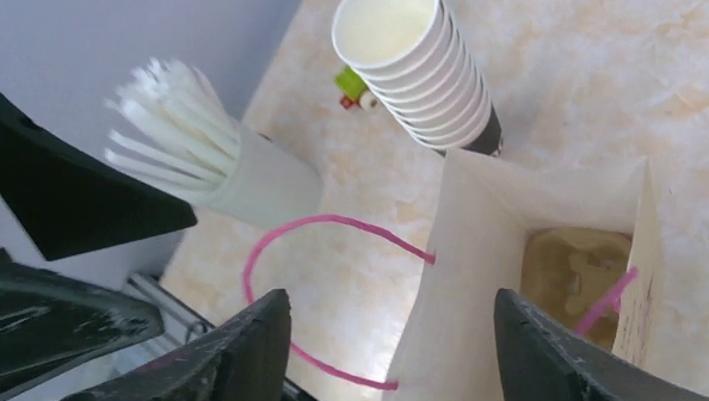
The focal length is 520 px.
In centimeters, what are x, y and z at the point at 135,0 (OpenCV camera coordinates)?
(-27.5, -25.2, 69.4)

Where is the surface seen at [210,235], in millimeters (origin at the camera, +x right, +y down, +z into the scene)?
(-204, 51, 760)

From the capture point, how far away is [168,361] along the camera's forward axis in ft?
0.310

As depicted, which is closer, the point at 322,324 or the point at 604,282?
the point at 604,282

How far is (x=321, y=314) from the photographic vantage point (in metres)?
0.627

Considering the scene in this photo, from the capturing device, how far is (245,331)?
10.7cm

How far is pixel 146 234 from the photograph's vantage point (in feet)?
0.858

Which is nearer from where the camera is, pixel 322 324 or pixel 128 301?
pixel 128 301

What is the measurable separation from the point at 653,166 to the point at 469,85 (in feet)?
0.700

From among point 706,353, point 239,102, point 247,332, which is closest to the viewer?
point 247,332

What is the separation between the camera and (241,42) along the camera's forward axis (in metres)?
0.828

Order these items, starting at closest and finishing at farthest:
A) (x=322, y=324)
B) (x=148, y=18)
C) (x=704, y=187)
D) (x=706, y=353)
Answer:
(x=706, y=353) < (x=704, y=187) < (x=322, y=324) < (x=148, y=18)

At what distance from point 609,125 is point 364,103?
0.960ft

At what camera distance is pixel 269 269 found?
2.254 ft

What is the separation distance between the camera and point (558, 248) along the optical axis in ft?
1.504

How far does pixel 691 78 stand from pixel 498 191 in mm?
296

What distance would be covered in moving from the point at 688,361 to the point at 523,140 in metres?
0.274

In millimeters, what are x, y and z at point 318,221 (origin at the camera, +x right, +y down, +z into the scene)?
(-45, 28, 673)

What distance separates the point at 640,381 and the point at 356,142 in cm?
61.1

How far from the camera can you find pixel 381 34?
1.400 feet

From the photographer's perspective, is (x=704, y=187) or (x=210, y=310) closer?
(x=704, y=187)

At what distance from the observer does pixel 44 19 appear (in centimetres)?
62.8

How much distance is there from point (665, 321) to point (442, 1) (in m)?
0.342
